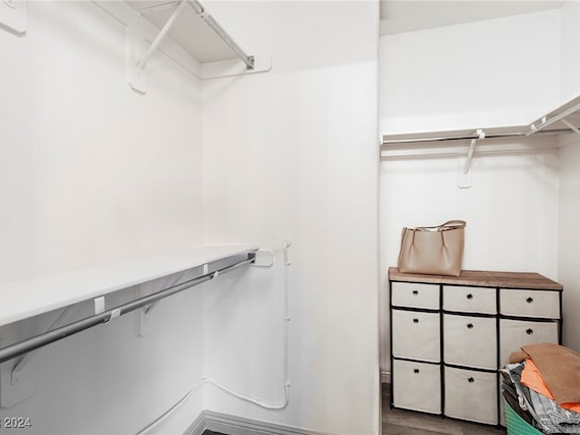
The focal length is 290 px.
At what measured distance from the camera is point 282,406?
156 centimetres

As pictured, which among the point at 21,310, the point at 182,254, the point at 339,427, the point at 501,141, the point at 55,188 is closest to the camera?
the point at 21,310

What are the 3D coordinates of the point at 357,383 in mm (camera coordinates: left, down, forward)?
(-349, 858, 1486)

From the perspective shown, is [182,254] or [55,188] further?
[182,254]

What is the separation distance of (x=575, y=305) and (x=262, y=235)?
71.5 inches

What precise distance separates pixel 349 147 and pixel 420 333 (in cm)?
119

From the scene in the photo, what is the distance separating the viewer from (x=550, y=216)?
5.83 feet

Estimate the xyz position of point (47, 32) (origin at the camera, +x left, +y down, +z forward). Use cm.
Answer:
(75, -58, 93)

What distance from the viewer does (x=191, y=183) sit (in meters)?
1.59

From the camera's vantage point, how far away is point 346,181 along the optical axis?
58.8 inches

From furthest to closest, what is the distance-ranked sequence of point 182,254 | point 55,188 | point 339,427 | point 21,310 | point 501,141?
point 501,141 → point 339,427 → point 182,254 → point 55,188 → point 21,310

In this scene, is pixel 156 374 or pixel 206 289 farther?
pixel 206 289

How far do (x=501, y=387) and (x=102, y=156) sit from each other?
2279 mm

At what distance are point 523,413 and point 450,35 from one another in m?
2.20

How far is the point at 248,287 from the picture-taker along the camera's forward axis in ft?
5.36

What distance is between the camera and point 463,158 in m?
1.90

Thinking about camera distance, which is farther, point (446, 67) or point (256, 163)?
point (446, 67)

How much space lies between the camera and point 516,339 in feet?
5.19

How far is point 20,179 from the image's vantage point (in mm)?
862

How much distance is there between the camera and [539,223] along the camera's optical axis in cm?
179

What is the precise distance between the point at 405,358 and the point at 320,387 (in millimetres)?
581

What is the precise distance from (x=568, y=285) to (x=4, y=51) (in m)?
2.71

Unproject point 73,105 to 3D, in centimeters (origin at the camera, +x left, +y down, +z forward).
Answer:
(73, -38, 101)
